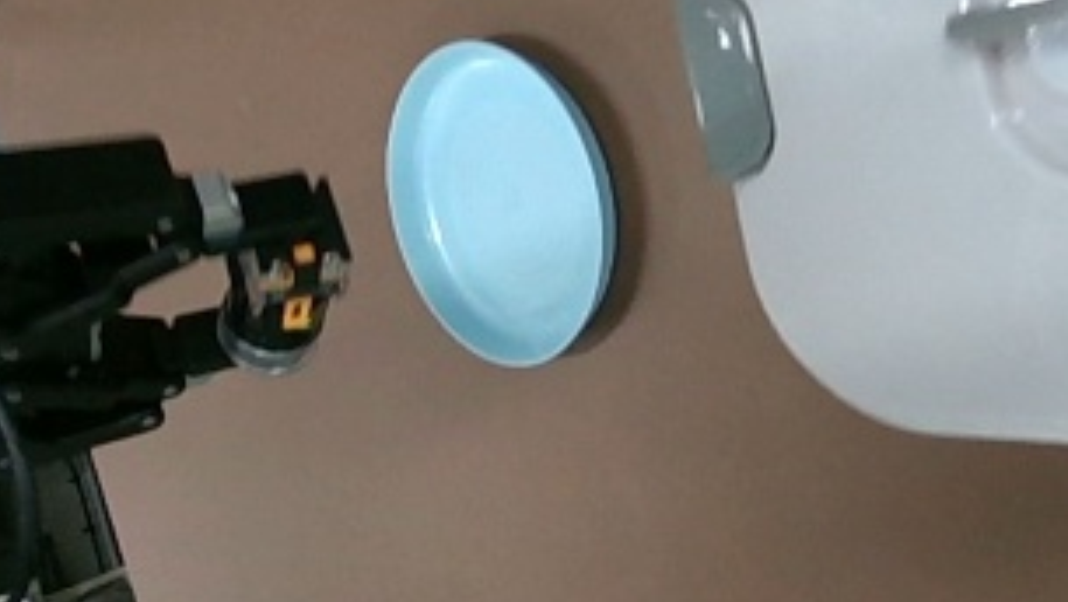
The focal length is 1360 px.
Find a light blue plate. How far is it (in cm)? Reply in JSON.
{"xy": [502, 197], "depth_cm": 77.4}
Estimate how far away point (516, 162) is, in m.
0.758
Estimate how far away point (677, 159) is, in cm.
67.6
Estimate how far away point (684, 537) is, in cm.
71.9
